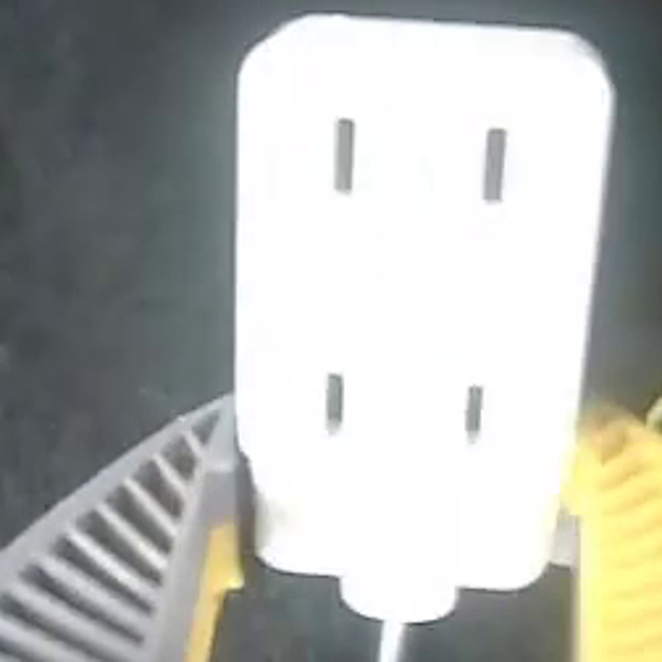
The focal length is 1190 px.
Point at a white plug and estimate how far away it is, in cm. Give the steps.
Location: (424, 151)
Endpoints: (238, 310), (584, 331)
Size in the image = √((584 − 238)² + (331 − 310)²) = 347 px
Physical size ≈ 3.1 cm
Distance = focal length × physical size ÷ size in the image = 1190 × 3.1 ÷ 347 = 10.6 cm
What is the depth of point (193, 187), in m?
0.118
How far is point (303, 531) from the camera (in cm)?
11.5
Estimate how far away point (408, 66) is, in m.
0.097
